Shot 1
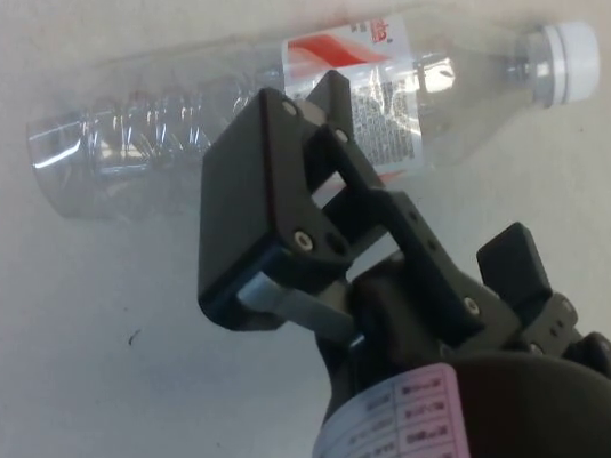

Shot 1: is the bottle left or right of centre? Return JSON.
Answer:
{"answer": "right"}
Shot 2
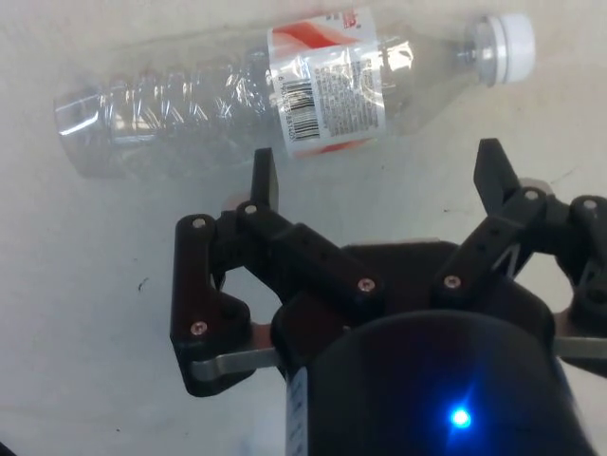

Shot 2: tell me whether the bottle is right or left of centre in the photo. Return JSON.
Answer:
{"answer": "left"}
